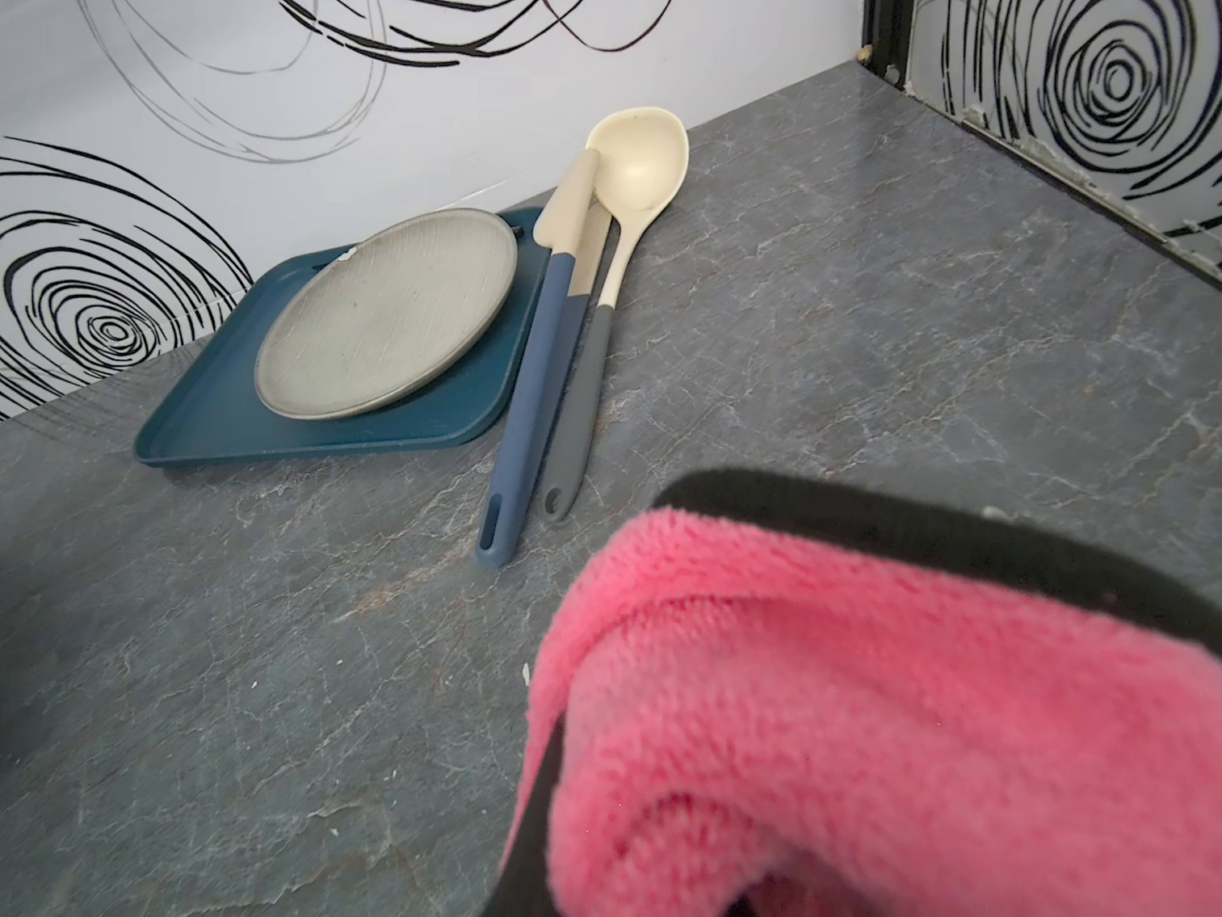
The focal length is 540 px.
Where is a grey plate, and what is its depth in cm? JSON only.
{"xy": [400, 305], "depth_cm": 40.7}
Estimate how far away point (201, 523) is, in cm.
34.6
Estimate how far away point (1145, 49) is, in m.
0.30
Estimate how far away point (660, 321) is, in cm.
33.3
